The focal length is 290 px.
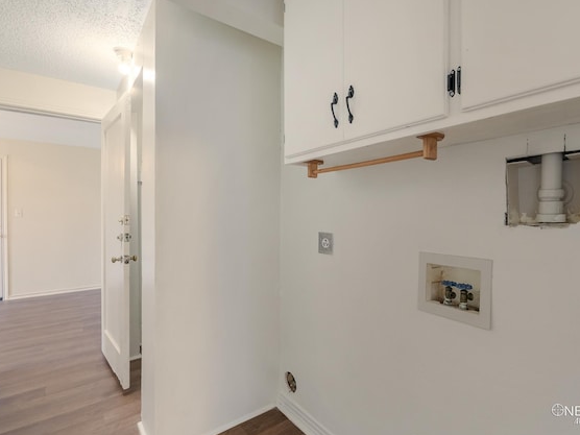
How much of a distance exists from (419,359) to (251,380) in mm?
1158

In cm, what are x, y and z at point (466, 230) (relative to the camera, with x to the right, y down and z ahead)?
(64, 5, 101)

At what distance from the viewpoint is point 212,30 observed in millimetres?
1683

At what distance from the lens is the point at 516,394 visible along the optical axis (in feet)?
2.89

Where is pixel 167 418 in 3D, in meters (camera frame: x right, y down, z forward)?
(-0.66, 1.08, 1.56)

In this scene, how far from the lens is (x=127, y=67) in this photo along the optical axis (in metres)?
2.25

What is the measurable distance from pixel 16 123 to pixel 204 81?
3649 mm

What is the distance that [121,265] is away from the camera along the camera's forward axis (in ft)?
7.25

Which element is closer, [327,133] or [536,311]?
[536,311]

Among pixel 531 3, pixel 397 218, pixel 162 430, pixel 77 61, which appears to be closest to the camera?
pixel 531 3

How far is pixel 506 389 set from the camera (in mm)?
903

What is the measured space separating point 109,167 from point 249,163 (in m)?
1.57

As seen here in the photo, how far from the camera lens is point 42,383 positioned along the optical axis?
2.32 metres

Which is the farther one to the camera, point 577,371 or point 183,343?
point 183,343

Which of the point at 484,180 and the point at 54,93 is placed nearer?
the point at 484,180

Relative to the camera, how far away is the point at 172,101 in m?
1.56

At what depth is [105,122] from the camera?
2613 mm

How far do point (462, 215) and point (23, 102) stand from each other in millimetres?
3333

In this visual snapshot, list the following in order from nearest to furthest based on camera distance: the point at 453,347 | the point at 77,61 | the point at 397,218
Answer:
the point at 453,347 < the point at 397,218 < the point at 77,61

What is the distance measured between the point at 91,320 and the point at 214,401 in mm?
2792

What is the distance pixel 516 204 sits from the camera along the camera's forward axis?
2.98 feet

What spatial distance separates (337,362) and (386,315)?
462 millimetres

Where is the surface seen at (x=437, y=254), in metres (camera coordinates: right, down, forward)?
(0.58, 0.14, 1.09)
